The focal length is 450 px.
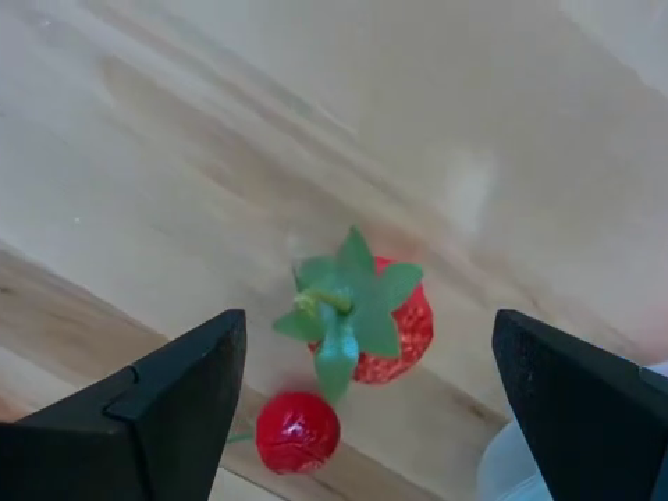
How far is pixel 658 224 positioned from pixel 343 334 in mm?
81

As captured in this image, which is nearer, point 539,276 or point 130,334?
point 539,276

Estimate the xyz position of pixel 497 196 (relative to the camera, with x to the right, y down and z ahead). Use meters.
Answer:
(0.040, -0.013, 0.110)

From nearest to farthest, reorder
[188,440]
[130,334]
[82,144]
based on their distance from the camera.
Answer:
[188,440] < [82,144] < [130,334]

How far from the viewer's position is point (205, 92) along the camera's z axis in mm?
108

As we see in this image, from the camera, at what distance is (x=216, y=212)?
0.12 metres

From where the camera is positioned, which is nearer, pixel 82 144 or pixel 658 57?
pixel 658 57

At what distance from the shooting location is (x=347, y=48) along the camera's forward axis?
9.9cm

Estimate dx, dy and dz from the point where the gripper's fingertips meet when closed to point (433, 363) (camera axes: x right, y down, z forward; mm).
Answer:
(19, 14, 26)

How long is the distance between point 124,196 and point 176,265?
2.3cm

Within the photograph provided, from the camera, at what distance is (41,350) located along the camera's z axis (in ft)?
0.51

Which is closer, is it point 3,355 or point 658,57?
point 658,57

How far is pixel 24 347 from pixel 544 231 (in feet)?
0.56

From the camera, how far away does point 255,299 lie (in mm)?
133

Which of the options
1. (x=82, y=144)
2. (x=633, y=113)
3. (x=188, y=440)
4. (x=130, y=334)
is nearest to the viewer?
(x=188, y=440)

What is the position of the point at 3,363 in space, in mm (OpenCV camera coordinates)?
(-119, 41, 161)

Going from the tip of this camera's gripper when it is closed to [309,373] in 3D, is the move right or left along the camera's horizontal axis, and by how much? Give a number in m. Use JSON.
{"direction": "left", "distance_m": 0.019}

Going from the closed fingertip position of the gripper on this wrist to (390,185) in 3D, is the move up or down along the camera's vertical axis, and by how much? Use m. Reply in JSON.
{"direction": "up", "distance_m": 0.036}

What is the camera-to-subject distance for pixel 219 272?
0.13 meters

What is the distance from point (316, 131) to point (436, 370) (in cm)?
7.9

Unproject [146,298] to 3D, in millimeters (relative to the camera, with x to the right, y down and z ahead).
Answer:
(-58, 15, 139)

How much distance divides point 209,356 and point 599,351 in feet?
0.23

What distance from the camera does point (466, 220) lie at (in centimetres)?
11.4

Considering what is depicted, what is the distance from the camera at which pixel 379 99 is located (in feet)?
0.34

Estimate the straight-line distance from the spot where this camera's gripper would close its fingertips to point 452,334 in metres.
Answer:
0.03

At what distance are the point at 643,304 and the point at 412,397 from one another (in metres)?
0.07

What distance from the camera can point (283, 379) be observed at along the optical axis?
146 mm
